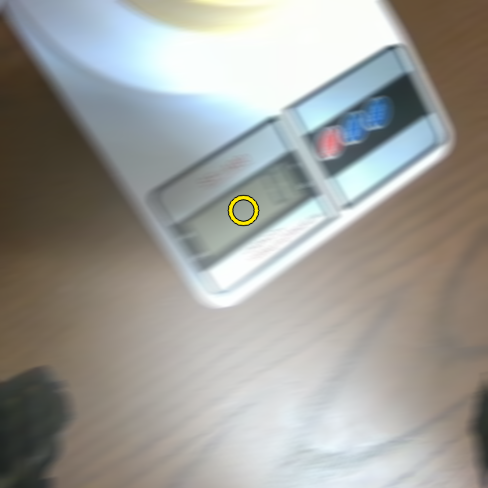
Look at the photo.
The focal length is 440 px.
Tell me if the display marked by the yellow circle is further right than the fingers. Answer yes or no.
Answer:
no
